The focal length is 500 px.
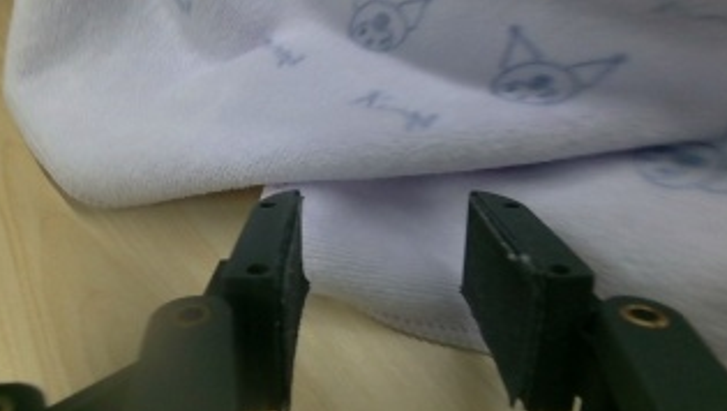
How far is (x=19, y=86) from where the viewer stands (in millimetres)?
182

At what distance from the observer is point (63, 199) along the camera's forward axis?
0.543 feet

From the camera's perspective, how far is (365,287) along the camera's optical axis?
0.435ft

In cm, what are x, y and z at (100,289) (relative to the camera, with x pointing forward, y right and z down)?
(14.6, -7.8, 2.5)

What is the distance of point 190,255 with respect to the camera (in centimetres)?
14.8

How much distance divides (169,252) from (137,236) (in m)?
0.014

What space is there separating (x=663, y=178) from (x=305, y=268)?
99mm

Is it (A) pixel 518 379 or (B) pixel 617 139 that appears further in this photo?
(B) pixel 617 139

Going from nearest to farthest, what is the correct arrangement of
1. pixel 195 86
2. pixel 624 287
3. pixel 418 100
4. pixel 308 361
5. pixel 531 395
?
pixel 531 395
pixel 624 287
pixel 308 361
pixel 418 100
pixel 195 86

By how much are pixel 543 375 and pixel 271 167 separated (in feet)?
0.309

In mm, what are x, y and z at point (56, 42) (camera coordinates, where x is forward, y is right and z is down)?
(183, -117, -62)

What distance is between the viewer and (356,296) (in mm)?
133

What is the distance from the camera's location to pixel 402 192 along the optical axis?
5.68 inches

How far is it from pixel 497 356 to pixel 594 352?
0.019m

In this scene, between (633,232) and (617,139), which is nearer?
(633,232)

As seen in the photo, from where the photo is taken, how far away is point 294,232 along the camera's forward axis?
0.290 ft

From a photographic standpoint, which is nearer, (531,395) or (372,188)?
(531,395)

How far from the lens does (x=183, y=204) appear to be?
0.159 metres

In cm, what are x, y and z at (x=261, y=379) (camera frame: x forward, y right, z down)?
(7.6, -1.6, 2.7)

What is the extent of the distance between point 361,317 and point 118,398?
77mm

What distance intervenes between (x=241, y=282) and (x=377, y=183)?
0.266ft

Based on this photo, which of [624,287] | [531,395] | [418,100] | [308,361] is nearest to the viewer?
[531,395]

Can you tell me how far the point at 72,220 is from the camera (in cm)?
16.0
